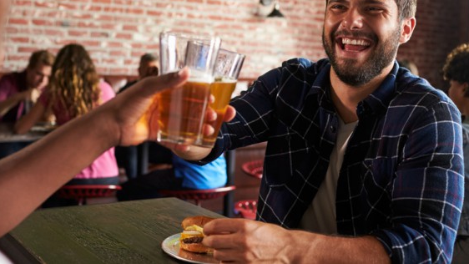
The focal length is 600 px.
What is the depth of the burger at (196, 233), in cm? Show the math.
Edges: (197, 215), (197, 253)
Physical size ≈ 8.0 cm
Size in the image = 253 - 215 = 38 px
Depth = focal length × physical size / size in the image = 600 × 8.0 / 38 = 126.3 cm
